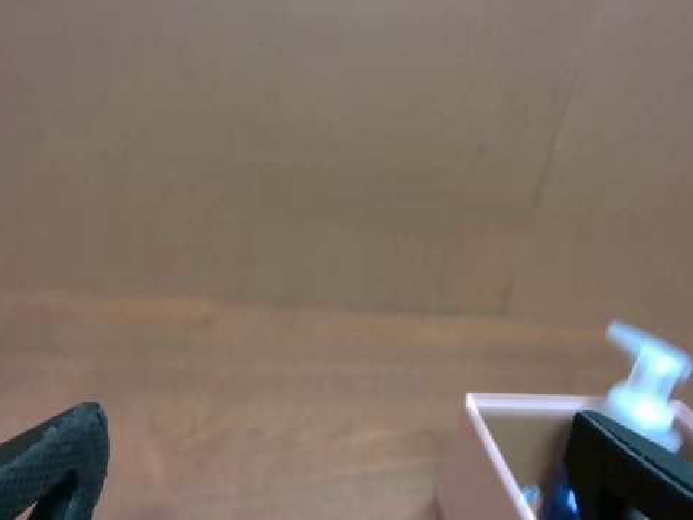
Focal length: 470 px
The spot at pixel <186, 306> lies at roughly 620 mm from the camera.
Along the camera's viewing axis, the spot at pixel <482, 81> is 580 mm out.
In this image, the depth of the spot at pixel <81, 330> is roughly 538 mm.
